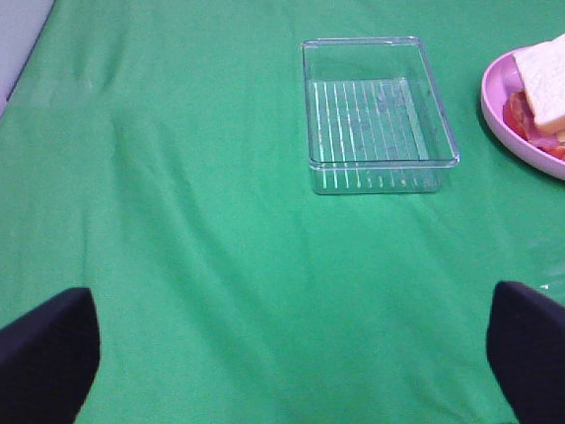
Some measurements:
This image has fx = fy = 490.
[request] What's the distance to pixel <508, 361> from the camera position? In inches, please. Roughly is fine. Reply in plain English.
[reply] In camera coordinates, pixel <508, 361> has a depth of 4 in.
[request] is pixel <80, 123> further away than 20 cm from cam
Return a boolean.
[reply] True
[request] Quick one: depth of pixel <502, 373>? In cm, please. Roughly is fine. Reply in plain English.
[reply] The estimated depth of pixel <502, 373> from the camera is 12 cm.
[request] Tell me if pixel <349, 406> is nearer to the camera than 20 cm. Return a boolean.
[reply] False
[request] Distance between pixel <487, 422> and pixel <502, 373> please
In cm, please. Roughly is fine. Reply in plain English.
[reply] A string stretched from pixel <487, 422> to pixel <502, 373> would measure 26 cm.
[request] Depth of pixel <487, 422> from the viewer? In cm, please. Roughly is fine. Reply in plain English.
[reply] The distance between the lens and pixel <487, 422> is 34 cm.
